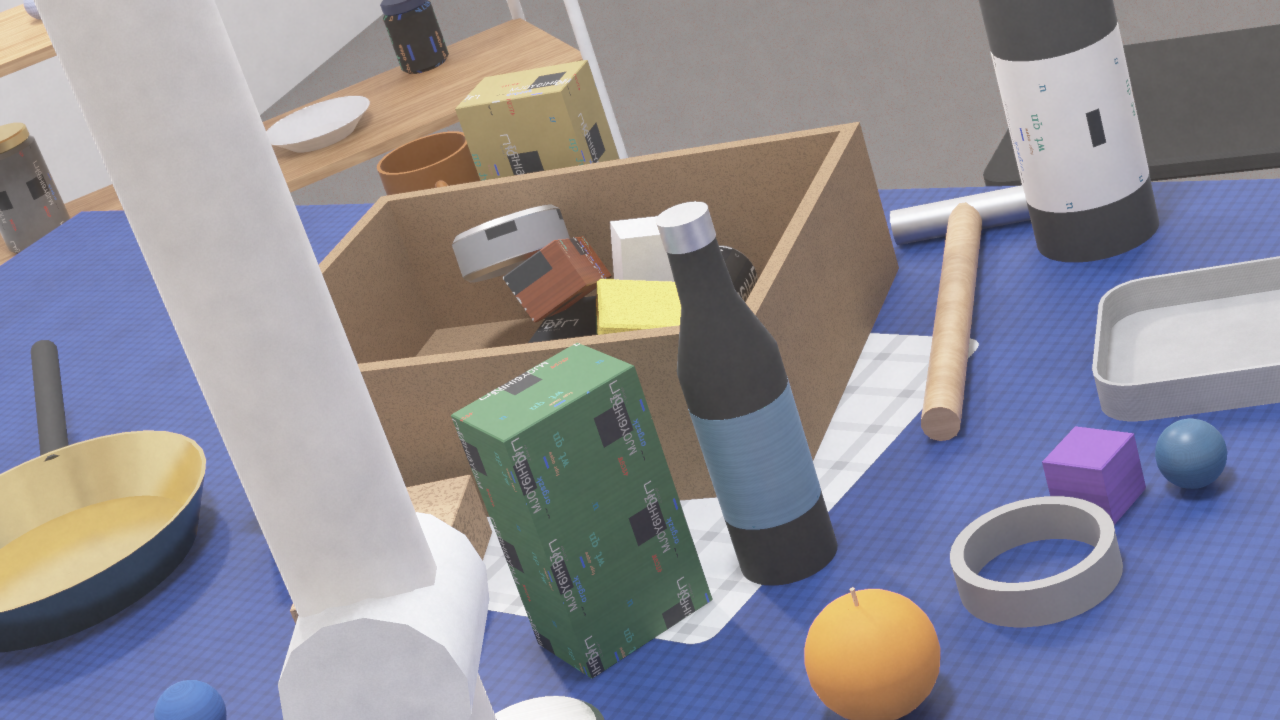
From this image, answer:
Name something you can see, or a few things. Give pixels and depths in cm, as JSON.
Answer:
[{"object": "box", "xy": [584, 507], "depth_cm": 121.0}, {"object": "hammer", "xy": [954, 290], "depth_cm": 148.5}]

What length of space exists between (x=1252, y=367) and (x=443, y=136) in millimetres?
818

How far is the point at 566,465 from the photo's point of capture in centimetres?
119.7

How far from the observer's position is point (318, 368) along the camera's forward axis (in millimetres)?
898

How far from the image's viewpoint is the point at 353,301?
1636 mm

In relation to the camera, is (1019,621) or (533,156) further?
(533,156)

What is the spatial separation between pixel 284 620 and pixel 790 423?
1.263ft

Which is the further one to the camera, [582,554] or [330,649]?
[582,554]

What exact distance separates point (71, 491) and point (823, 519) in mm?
660

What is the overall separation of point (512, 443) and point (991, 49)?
0.514 m

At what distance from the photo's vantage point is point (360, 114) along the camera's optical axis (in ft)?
8.803

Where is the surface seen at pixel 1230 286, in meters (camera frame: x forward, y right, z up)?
(1.405, 0.384, 0.048)

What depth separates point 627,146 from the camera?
15.455ft

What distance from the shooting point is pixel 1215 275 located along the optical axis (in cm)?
140.4

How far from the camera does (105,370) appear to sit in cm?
189.4

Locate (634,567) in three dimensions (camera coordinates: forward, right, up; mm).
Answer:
(1238, -3, -119)

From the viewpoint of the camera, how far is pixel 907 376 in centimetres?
145.0

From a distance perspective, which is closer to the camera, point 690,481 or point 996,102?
point 690,481
